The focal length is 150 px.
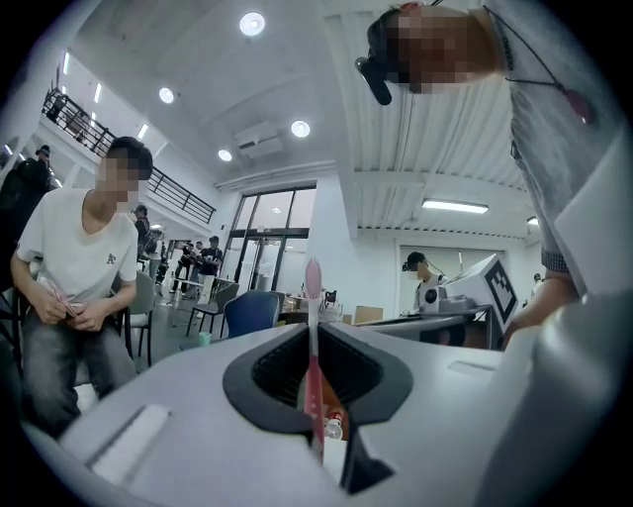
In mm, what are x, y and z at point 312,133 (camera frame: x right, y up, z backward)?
(-26, 3466, -3736)

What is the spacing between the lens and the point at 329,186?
14.657 ft

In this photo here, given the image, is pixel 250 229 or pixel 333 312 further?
pixel 250 229

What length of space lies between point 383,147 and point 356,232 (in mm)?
2169

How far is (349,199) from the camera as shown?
2.24 meters

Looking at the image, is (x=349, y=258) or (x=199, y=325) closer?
(x=199, y=325)

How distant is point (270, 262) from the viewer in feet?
14.90

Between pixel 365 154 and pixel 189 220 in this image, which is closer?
pixel 365 154

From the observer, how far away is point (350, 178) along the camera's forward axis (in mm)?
1811

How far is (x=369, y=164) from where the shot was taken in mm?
1795

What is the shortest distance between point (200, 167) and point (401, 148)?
6636mm

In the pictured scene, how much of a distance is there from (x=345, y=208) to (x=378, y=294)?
82.37 inches

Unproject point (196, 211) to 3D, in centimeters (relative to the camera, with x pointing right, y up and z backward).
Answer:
(-452.5, 152.1, -483.4)

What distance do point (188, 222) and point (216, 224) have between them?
3.592 feet

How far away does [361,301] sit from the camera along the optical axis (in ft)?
10.62

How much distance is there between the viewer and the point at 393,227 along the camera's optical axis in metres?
3.38

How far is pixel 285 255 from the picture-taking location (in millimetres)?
4484
